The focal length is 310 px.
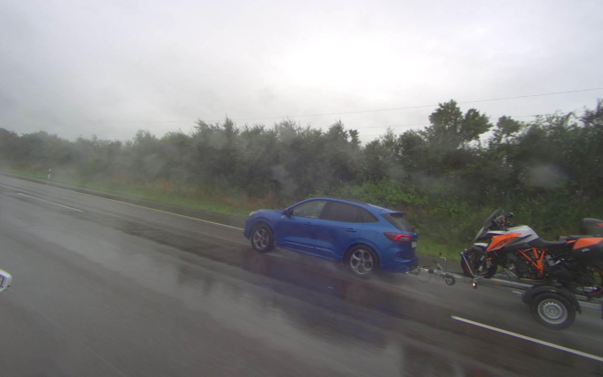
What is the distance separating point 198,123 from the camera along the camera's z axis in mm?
26124

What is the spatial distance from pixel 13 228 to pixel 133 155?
3122cm

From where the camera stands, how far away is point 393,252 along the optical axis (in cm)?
628

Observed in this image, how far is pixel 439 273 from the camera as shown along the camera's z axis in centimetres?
581

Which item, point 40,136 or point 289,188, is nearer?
point 289,188

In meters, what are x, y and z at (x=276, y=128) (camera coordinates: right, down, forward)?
(-2.15, -5.42, 25.53)

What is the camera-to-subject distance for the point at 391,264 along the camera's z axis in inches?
241

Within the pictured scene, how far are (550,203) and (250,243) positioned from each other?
1485 cm

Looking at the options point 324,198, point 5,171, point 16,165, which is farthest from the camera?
point 16,165

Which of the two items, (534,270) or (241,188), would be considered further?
(241,188)

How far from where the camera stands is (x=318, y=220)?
7.07m

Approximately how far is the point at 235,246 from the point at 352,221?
337cm

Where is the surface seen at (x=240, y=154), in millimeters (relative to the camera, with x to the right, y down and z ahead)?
(-4756, -3103, 23447)

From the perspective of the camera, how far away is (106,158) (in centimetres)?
3622

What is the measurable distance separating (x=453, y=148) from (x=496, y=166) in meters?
2.72

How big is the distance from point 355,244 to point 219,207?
16.8 m

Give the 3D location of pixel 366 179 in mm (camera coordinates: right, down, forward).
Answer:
(4373, -1130, 21207)

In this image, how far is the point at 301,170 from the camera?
22.4 m

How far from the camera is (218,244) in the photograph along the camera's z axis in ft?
27.2

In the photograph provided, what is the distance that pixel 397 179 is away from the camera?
2106cm

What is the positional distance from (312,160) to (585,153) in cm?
1468

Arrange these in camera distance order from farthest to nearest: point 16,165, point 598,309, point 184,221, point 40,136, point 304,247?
1. point 40,136
2. point 16,165
3. point 184,221
4. point 304,247
5. point 598,309

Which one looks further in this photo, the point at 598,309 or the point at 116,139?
the point at 116,139
